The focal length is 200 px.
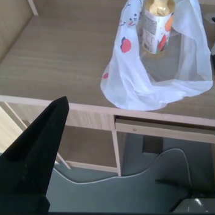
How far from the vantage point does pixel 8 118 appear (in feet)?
2.38

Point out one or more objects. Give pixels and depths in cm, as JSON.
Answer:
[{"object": "shopping bag", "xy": [132, 76], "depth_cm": 38.4}]

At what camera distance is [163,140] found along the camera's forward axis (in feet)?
3.88

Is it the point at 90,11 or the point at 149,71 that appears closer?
the point at 149,71

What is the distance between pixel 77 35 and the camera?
0.64 meters

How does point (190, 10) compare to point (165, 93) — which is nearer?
point (165, 93)

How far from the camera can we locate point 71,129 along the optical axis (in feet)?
3.69

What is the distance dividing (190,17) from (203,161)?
0.86 m

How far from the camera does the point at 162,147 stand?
3.789 ft

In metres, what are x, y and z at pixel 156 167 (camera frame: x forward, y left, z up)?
(1.095, -0.269, -0.332)

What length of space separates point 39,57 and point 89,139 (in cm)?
60.3

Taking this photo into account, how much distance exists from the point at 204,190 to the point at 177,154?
0.734 feet

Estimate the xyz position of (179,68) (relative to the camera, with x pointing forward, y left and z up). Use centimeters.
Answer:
(51.7, -18.8, 10.1)

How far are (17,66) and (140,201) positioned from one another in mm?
836

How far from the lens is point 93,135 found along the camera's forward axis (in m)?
1.10

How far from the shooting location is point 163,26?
0.48 meters

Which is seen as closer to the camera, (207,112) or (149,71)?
(207,112)

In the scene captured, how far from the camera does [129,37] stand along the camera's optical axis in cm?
38.4
